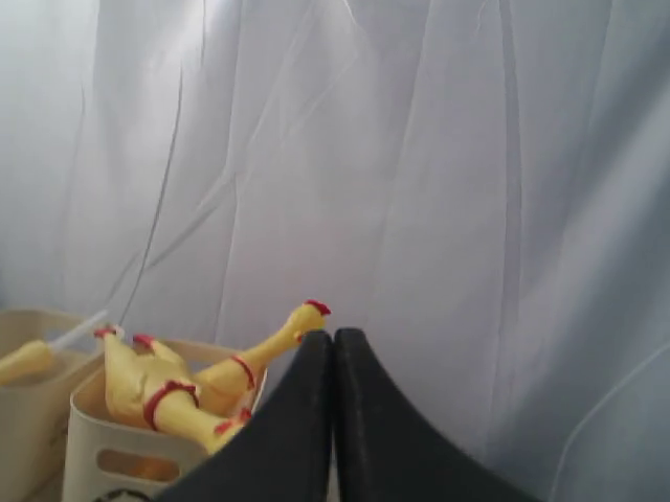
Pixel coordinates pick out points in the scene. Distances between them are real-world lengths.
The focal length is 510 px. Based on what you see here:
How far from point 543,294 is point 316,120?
0.446m

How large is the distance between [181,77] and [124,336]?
0.414m

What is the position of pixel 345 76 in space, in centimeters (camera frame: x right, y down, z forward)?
(1.9, -23.6, 80.3)

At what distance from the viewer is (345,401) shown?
0.087m

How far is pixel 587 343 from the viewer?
80.0cm

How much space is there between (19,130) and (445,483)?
101.0 centimetres

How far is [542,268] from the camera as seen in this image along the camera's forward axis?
0.799 meters

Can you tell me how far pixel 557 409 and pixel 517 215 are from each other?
31.3 centimetres

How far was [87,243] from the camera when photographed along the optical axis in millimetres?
889

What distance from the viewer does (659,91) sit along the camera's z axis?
0.744 metres

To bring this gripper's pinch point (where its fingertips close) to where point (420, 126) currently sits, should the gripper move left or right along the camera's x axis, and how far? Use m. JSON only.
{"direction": "right", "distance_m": 0.134}

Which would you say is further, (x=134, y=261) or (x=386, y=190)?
(x=134, y=261)

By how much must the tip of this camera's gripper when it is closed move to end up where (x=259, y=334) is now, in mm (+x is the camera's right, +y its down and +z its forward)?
(-124, 145, 746)

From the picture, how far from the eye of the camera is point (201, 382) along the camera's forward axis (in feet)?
1.988

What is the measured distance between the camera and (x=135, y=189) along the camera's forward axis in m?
0.867

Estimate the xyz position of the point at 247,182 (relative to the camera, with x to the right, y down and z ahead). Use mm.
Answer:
(-141, -76, 844)

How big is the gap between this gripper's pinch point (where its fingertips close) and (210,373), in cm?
54.3

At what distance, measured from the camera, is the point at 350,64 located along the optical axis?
2.625ft

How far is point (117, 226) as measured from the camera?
87.8 centimetres

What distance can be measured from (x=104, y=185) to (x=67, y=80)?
182mm

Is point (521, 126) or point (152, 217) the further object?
point (152, 217)

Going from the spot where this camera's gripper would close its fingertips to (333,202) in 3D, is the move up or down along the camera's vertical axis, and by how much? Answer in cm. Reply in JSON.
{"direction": "up", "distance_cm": 7.5}

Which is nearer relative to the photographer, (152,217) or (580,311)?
(580,311)

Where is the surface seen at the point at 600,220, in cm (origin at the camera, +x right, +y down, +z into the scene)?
(39.9, -1.3, 77.8)

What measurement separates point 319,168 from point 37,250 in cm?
51.7
